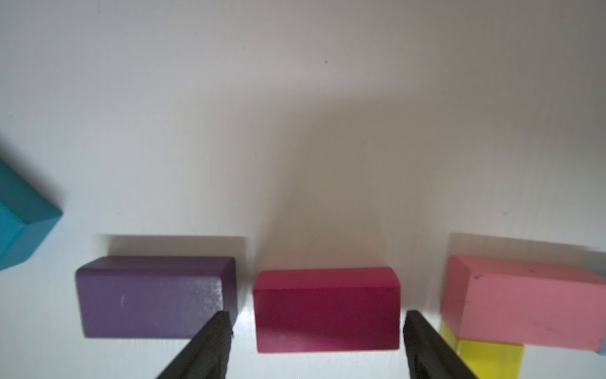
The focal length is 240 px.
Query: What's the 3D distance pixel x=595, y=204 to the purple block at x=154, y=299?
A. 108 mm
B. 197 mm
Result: B
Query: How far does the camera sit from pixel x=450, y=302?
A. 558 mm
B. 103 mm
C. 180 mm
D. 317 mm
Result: B
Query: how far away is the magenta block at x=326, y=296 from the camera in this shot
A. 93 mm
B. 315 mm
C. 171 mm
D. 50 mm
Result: A
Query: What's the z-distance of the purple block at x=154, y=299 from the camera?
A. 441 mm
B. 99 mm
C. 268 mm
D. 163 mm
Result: B
